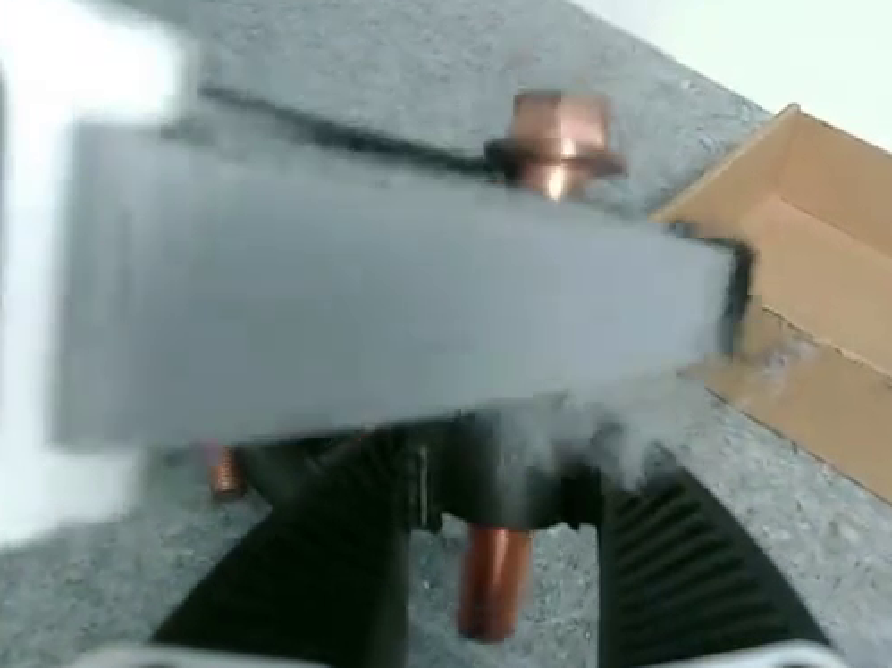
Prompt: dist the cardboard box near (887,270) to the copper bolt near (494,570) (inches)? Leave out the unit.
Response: 12.5

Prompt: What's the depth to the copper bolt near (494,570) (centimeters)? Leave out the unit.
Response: 11.1

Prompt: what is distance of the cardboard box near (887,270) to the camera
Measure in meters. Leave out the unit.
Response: 0.379

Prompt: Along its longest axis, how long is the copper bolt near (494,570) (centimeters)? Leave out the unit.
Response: 1.5

